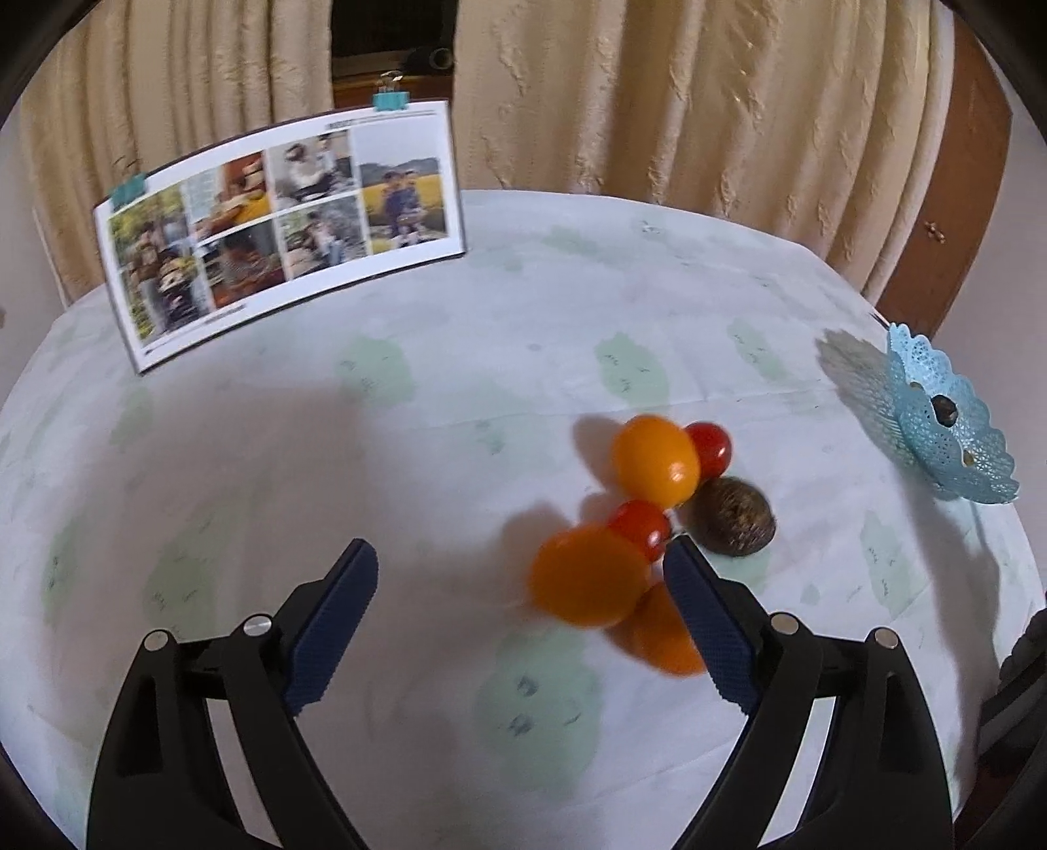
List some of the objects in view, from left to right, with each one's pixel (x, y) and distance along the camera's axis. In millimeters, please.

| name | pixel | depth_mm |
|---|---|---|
| orange fruit | [584, 576] | 124 |
| red cherry tomato | [642, 523] | 147 |
| orange fruit | [655, 460] | 159 |
| orange fruit | [656, 632] | 116 |
| red cherry tomato | [712, 444] | 175 |
| dark brown mushroom | [729, 516] | 155 |

